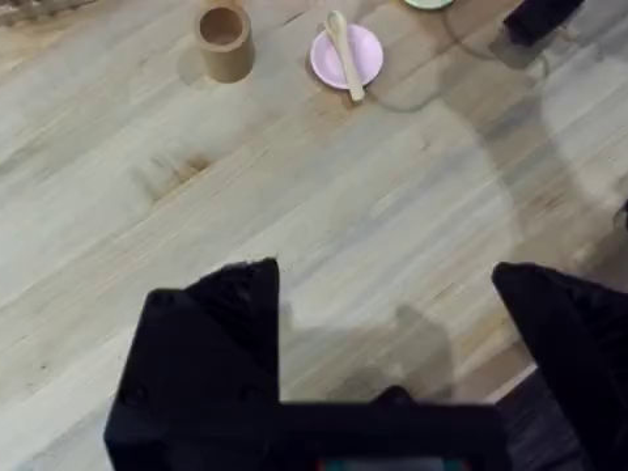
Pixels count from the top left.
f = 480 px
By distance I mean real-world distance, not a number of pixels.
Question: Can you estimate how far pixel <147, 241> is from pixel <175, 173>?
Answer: 3.1 in

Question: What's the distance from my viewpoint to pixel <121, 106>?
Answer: 20.0 in

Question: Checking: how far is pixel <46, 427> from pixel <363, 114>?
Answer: 17.6 in

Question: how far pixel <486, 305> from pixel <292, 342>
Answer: 7.7 in

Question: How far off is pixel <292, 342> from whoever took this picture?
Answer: 18.3 in

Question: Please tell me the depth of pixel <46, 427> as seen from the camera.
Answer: 17.0 in

